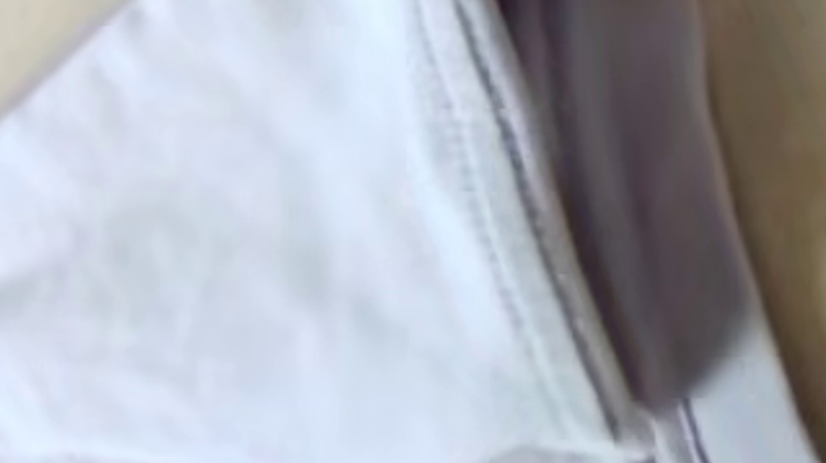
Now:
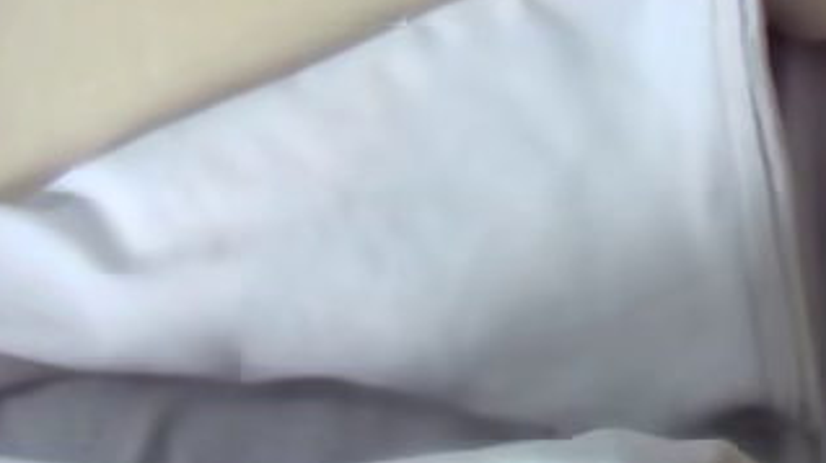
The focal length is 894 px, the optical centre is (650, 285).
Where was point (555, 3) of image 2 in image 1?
out of view
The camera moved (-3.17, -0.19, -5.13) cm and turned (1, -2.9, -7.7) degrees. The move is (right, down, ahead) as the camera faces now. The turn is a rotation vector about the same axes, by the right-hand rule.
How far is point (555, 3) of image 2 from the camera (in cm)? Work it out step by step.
Match in image 1: out of view, so can't triangulate
Estimated depth ~ 19.1 cm
